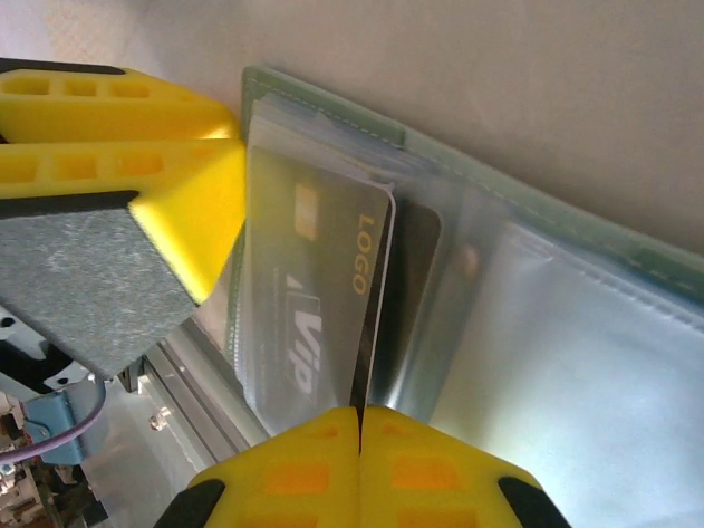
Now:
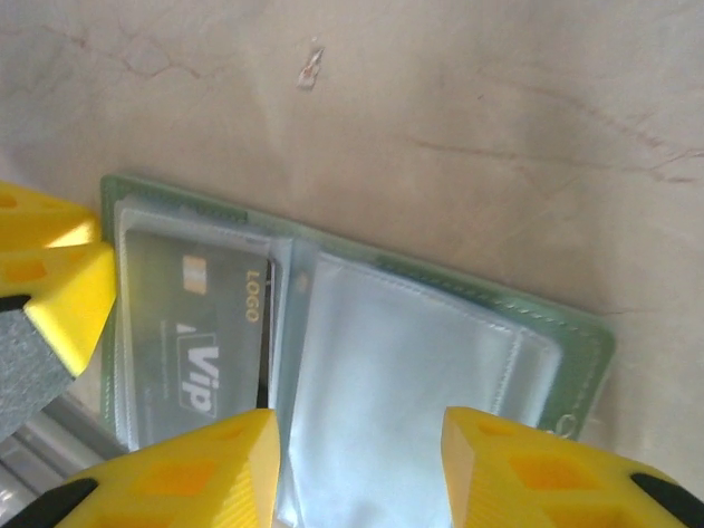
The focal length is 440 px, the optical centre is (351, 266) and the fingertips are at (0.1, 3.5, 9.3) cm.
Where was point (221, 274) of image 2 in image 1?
[333, 217]
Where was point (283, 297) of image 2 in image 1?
[434, 274]
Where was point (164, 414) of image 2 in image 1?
[274, 381]
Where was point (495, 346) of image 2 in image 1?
out of view
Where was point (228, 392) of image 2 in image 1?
[326, 378]
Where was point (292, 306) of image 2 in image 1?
[446, 290]
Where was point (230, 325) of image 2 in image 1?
[335, 291]
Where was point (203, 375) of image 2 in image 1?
[306, 348]
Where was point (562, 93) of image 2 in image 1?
out of view
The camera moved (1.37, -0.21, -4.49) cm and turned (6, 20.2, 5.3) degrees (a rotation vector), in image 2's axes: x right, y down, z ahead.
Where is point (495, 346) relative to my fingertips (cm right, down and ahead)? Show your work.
Match in image 1: out of view, so can't triangulate
Estimated depth ≈ 10.1 cm
Right of the camera = (x - centre x) × depth / focal length = (495 - 351) × 10.1 / 440 = 3.3 cm
Down from the camera = (y - centre y) × depth / focal length = (346 - 266) × 10.1 / 440 = 1.8 cm
Offset = (right, down, depth) - fingertips = (3.3, 1.8, 10.1) - (0.1, 3.5, 9.3) = (3.2, -1.7, 0.8) cm
Would the fingertips close on that exact spot? maybe
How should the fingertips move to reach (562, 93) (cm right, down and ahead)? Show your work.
Match in image 1: out of view, so can't triangulate
Estimated depth ≈ 9.2 cm
Right of the camera = (x - centre x) × depth / focal length = (562 - 351) × 9.2 / 440 = 4.4 cm
Down from the camera = (y - centre y) × depth / focal length = (93 - 266) × 9.2 / 440 = -3.6 cm
Offset = (right, down, depth) - fingertips = (4.4, -3.6, 9.2) - (0.1, 3.5, 9.3) = (4.3, -7.1, -0.1) cm
Would the fingertips close on that exact spot? no
